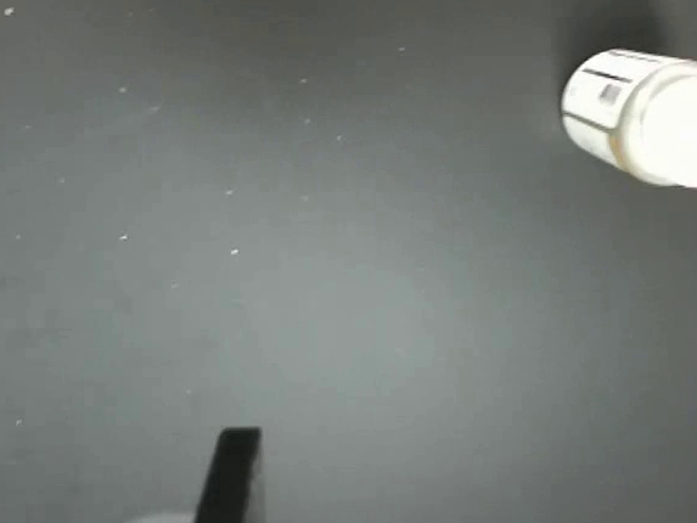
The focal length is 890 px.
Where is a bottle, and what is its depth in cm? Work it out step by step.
Location: (659, 119)
Opposite edges: (650, 184), (670, 56)
Apparent size = sqrt((670 - 650)**2 + (184 - 56)**2) = 130 px
True size ~ 5.2 cm
Distance from the camera = focal length * true size / apparent size = 890 * 5.2 / 130 = 35.6 cm
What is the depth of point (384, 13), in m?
0.42
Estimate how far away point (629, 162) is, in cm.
37.3
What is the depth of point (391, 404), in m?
0.51
